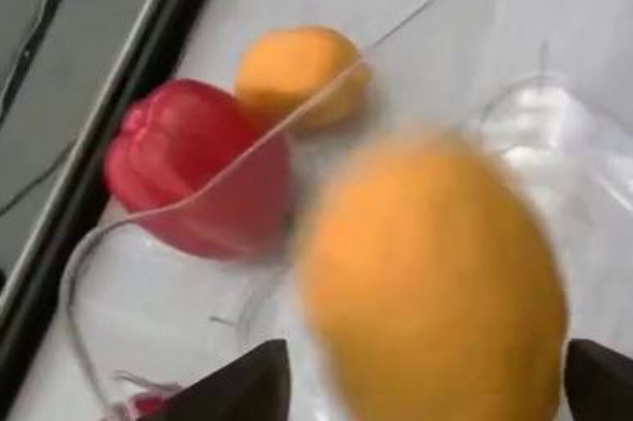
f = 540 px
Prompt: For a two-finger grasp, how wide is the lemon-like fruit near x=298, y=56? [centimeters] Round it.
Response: 4

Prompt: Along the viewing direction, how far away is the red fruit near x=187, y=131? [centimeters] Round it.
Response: 24

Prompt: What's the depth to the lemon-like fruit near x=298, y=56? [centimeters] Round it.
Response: 28

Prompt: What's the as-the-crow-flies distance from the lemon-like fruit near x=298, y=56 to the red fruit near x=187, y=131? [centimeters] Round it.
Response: 8

